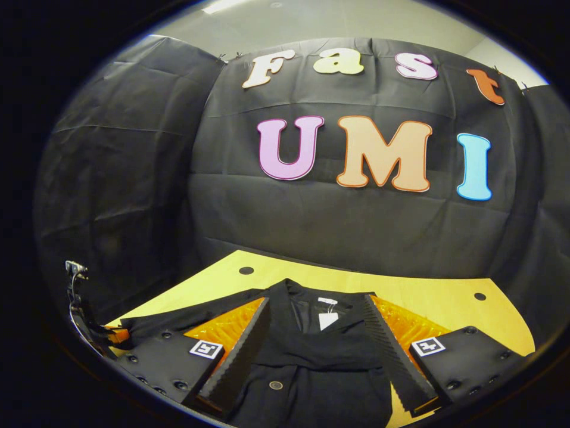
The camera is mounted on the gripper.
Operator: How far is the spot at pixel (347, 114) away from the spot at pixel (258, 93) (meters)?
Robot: Around 0.476 m.
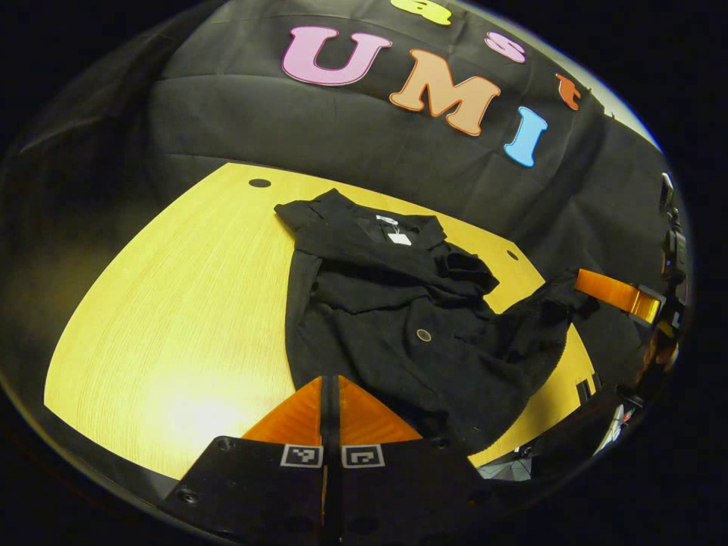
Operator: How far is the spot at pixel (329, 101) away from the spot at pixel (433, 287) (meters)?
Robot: Around 0.624 m.
